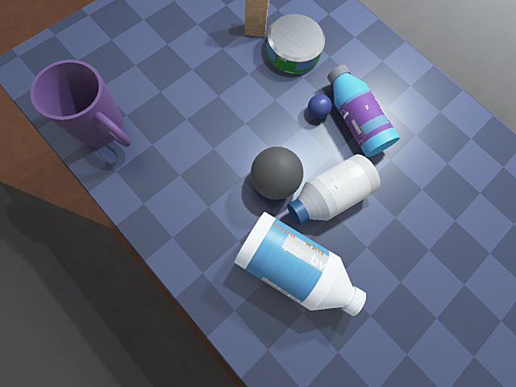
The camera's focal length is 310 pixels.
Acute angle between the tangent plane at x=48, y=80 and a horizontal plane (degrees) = 88
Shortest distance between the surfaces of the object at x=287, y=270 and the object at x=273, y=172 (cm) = 2
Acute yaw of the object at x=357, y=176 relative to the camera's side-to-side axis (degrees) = 30
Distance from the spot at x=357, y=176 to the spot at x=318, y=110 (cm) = 12
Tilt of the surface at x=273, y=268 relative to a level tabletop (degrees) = 35
